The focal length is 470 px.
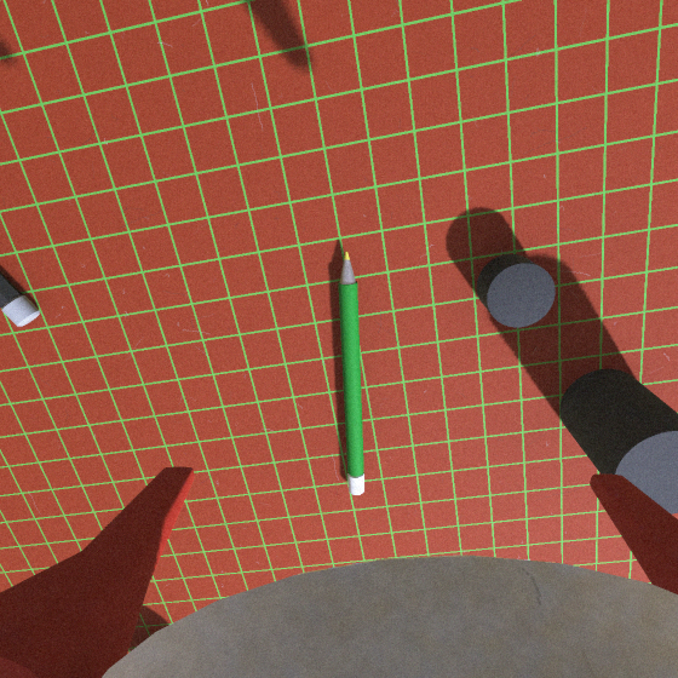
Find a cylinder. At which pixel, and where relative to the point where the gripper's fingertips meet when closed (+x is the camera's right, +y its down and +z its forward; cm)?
(625, 431), offset (8.9, 0.1, 5.6)

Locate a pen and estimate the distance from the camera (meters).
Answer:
[351, 377], 0.200 meters

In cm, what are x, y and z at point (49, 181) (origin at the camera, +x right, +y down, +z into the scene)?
(-11.4, -6.2, 18.4)

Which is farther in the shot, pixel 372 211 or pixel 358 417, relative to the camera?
pixel 358 417

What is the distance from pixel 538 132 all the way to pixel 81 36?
0.546 ft

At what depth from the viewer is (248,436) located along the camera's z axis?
0.731ft

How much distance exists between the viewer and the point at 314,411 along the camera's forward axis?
0.709ft

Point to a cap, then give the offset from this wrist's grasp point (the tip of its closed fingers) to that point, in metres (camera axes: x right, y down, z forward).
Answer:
(516, 289), offset (0.054, -0.050, 0.064)

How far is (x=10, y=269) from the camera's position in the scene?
0.651 feet

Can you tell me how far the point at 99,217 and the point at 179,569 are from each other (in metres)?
0.19

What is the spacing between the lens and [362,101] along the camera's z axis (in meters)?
0.17

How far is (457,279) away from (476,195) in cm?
3.3

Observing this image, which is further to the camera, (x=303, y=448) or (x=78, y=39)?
(x=303, y=448)

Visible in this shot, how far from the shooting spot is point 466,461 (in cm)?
22.2

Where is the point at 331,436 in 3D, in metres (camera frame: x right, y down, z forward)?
(-0.004, 0.046, 0.221)

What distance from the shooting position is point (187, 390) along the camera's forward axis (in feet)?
0.71

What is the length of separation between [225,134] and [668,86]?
158mm

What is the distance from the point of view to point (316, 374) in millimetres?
209

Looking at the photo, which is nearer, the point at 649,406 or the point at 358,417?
the point at 649,406

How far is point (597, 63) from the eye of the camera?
161 mm
